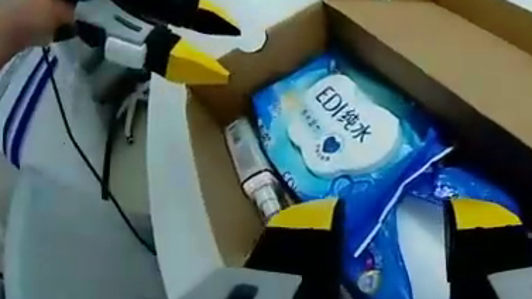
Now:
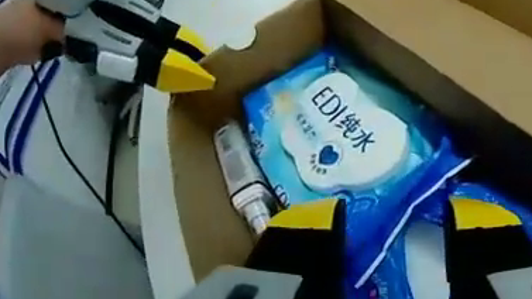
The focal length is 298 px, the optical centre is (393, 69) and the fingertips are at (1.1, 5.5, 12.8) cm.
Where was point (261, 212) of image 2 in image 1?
[269, 196]
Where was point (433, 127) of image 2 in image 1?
[422, 121]
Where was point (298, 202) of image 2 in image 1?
[303, 189]
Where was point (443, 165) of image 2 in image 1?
[429, 152]
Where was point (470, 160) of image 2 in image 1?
[452, 147]
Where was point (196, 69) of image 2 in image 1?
[210, 63]
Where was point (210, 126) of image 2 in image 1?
[221, 122]
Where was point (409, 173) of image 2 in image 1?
[400, 160]
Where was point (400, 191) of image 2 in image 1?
[393, 174]
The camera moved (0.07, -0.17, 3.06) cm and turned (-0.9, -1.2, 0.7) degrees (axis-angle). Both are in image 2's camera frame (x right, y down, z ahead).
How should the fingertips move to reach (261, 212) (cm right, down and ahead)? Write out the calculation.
Same point in image 1: (269, 196)
Lens distortion: too large to triangulate
Estimated depth ≈ 17.0 cm
Right of the camera ≈ -8.9 cm
Down from the camera ≈ 9.7 cm
From the fingertips = (right, down, depth) - fingertips = (-8.9, 9.7, 17.0) - (1.1, 5.5, 12.8) = (-10.0, 4.2, 4.2) cm
If I closed now, would that point be between the fingertips? no
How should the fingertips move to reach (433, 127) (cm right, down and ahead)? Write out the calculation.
Same point in image 1: (422, 121)
Lens distortion: small
Corrected for the turn = (422, 121) rotated by (0.9, 1.2, -0.7) degrees = (429, 116)
Disparity in y = 116 - 127 = -11 px
Pixels from centre = 116 - 69 = 47 px
Depth = (focal length × move down - pixels from centre × move ahead) / disparity = (298 × (-0.17) - 47 × 3.06) / (-11) = (-50.66 - 143.82) / (-11) = -194.48 / (-11) = 17.7 cm
Right of the camera = (x - centre x) × depth / focal length = (433 - 393) × 17.7 / 298 = 2.4 cm
Down from the camera = (y - centre y) × depth / focal length = (127 - 69) × 17.7 / 298 = 3.4 cm
From the fingertips = (right, down, depth) - fingertips = (2.4, 3.4, 17.7) - (1.1, 5.5, 12.8) = (1.3, -2.1, 4.9) cm
If I closed now, would that point be between the fingertips? no
